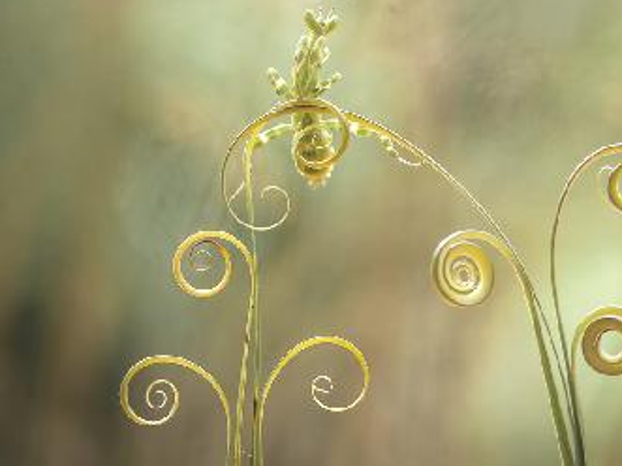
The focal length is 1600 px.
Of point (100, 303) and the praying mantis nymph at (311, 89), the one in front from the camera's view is the praying mantis nymph at (311, 89).
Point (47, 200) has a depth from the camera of 219 millimetres.
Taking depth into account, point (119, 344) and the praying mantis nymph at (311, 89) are 66 millimetres apart.
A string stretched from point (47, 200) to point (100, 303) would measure 16 millimetres.
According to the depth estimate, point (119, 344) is 216 millimetres from the camera.
